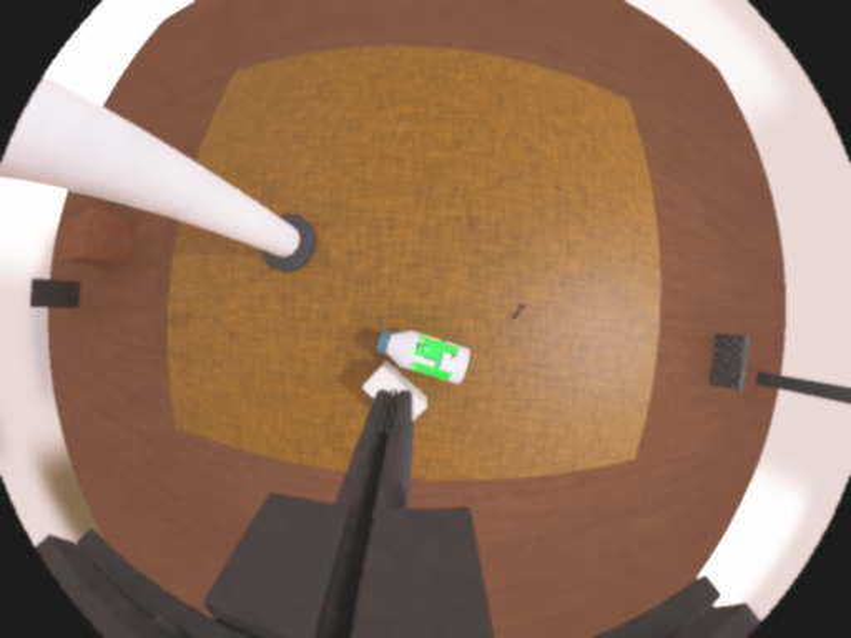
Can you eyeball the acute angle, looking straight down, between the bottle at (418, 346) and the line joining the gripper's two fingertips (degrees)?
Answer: Approx. 18°
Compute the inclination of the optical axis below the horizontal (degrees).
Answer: Approx. 88°
